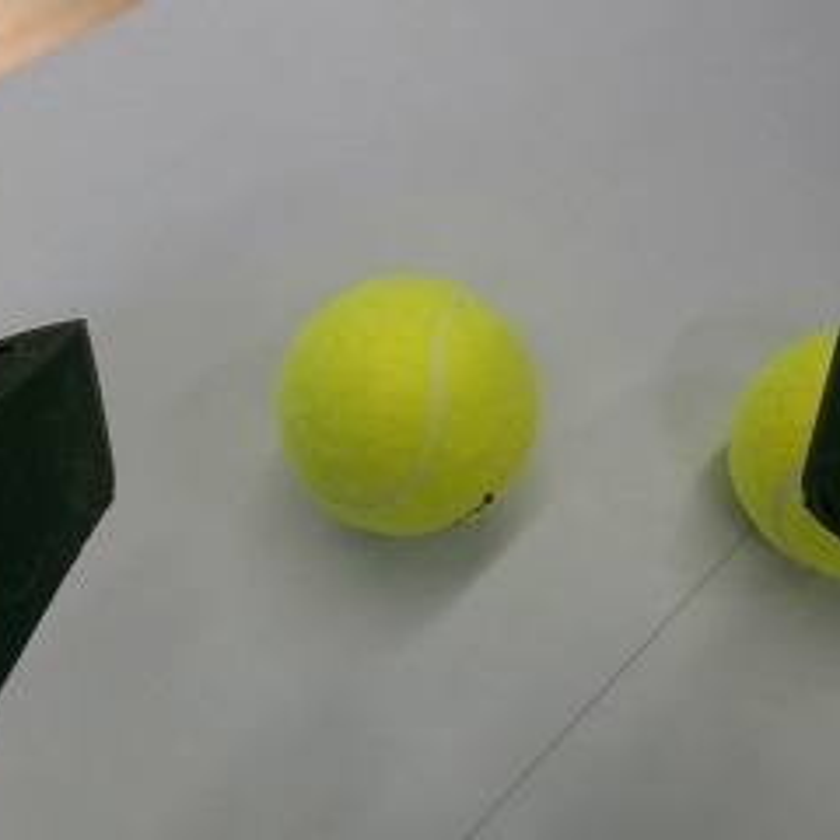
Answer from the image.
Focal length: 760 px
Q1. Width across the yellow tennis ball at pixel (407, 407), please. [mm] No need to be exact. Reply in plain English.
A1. 62 mm or so.

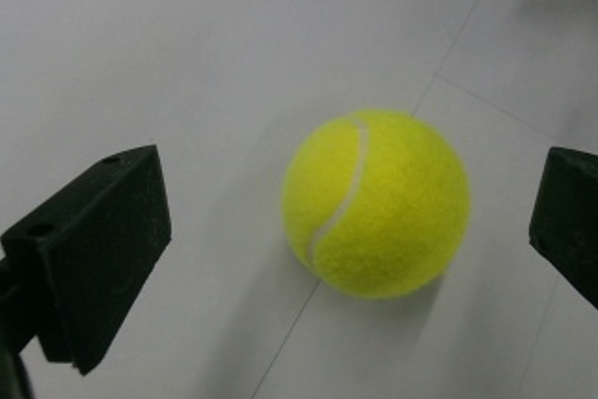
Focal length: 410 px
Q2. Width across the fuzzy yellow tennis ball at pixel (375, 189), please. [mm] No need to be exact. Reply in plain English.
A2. 60 mm or so.

